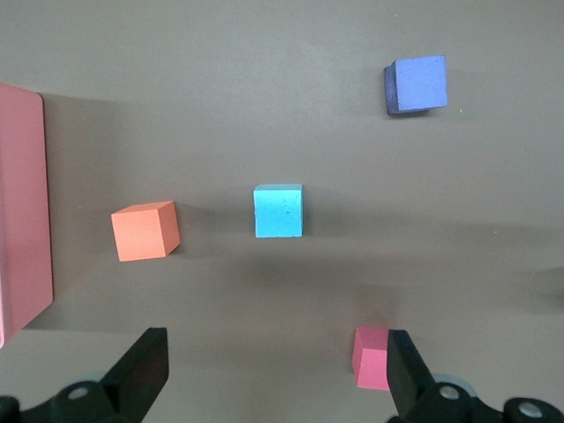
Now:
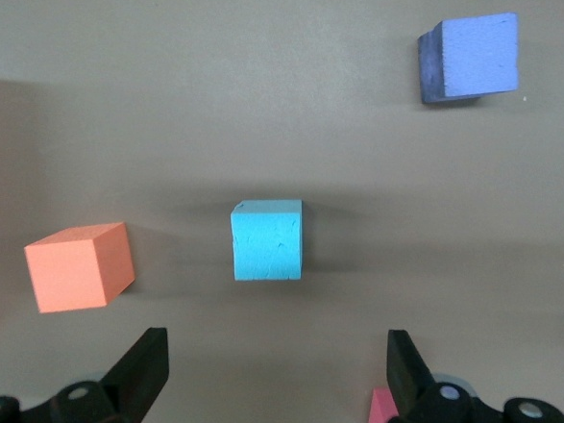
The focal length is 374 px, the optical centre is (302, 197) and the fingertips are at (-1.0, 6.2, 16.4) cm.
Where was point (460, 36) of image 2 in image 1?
[407, 70]
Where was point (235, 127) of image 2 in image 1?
[255, 132]
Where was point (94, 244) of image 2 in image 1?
[158, 213]
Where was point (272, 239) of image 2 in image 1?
[282, 208]
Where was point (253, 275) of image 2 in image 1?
[268, 233]
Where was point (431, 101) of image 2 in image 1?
[394, 113]
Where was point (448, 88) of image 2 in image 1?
[400, 105]
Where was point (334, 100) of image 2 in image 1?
[325, 112]
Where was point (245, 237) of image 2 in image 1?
[263, 207]
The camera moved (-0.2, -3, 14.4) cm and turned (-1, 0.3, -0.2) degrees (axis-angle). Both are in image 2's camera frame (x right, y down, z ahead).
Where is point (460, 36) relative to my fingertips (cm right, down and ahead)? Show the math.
In image 1: (407, 70)
Lens distortion: small
Without the rotation = (407, 70) rotated by (1, -0.3, 0.2) degrees = (406, 63)
Disparity in x = 406 − 460 = -54 px
Pixels from centre = 406 − 302 = 104 px
Depth = (focal length × move right − pixels from centre × move ahead) / disparity = (374 × (-0.2) − 104 × 14.4) / (-54) = (-74.8 − 1497.6) / (-54) = -1572.4 / (-54) = 29.1 cm
Right of the camera ≈ 12.4 cm
Down from the camera ≈ -12.7 cm
From the fingertips = (right, down, depth) − fingertips = (12.4, -12.7, 29.1) − (-1.0, 6.2, 16.4) = (13.4, -18.9, 12.7) cm
Would the fingertips close on that exact spot? no
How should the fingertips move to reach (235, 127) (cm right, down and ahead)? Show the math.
In image 1: (255, 132)
Lens distortion: small
Without the rotation = (255, 132) rotated by (1, -0.3, 0.2) degrees = (253, 125)
Disparity in x = 253 − 235 = 18 px
Pixels from centre = 253 − 302 = -49 px
Depth = (focal length × move right − pixels from centre × move ahead) / disparity = (374 × (-0.2) − (-49) × 14.4) / 18 = (-74.8 − (-705.6)) / 18 = 630.8 / 18 = 35.0 cm
Right of the camera = (x − centre x) × depth / focal length = (235 − 302) × 35.0 / 374 = -6.3 cm
Down from the camera = (y − centre y) × depth / focal length = (127 − 197) × 35.0 / 374 = -6.6 cm
From the fingertips = (right, down, depth) − fingertips = (-6.3, -6.6, 35.0) − (-1.0, 6.2, 16.4) = (-5.3, -12.8, 18.6) cm
Would the fingertips close on that exact spot? no
